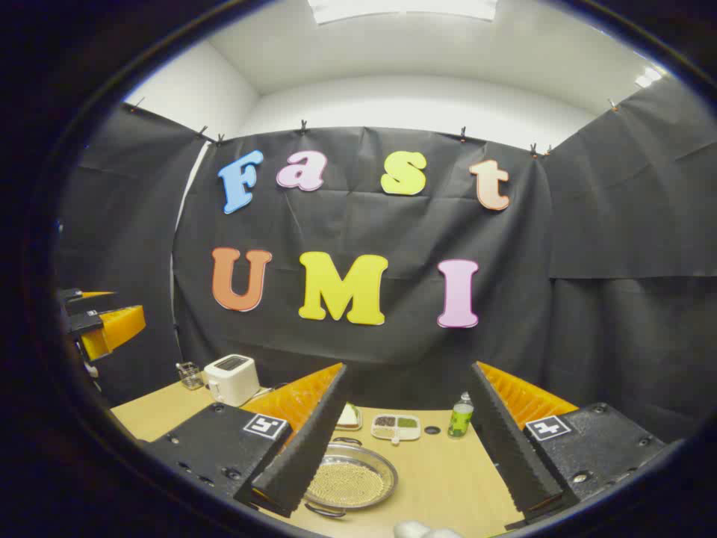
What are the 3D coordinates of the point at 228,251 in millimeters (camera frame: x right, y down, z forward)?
(-601, -91, 980)

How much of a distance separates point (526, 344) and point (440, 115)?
55.08 inches

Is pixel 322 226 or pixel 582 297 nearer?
pixel 582 297

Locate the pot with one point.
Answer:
(350, 482)

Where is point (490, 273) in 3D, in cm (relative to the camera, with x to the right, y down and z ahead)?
(52.3, 1.7, 85.6)

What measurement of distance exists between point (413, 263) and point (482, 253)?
288mm

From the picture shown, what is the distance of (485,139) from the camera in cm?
96.2

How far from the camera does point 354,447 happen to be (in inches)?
19.52

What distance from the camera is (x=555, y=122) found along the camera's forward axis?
89.0 centimetres

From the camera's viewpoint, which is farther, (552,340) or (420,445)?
(552,340)

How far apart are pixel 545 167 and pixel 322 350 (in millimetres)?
1454

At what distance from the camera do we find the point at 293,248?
99.4cm

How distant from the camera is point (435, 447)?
501 millimetres

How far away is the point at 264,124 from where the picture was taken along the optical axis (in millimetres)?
1146

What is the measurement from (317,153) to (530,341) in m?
1.378

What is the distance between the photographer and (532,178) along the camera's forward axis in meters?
0.843

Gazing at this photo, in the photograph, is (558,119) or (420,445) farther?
(558,119)

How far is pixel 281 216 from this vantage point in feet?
3.335
